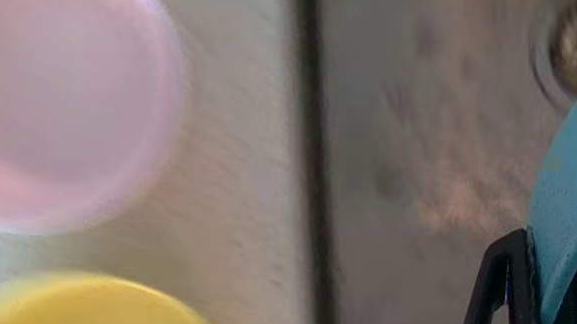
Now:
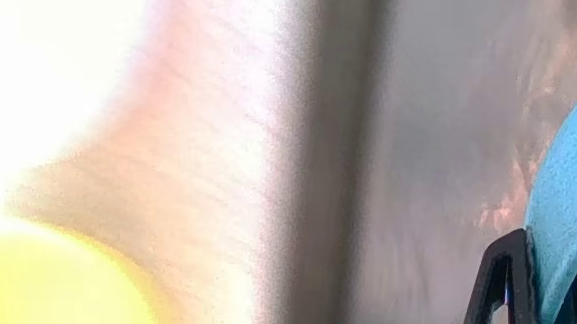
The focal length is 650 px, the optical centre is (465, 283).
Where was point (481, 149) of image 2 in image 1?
[426, 160]
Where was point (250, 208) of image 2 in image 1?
[277, 237]
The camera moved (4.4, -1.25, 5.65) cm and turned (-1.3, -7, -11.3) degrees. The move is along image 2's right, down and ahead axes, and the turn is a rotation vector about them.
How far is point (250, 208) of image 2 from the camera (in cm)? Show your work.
Same point in image 1: (277, 237)
Lens distortion: small
Corrected for the turn = (277, 237) rotated by (1.3, 7, 11.3) degrees = (373, 196)
Shift in x = 373 - 250 = 123 px
Pixels from centre = 373 - 465 = -92 px
Depth = (focal length * move right - pixels from centre * move ahead) / shift = (650 * 4.4 - (-92) * 5.65) / 123 = (2860 - (-519.8)) / 123 = 3379.8 / 123 = 27.5 cm
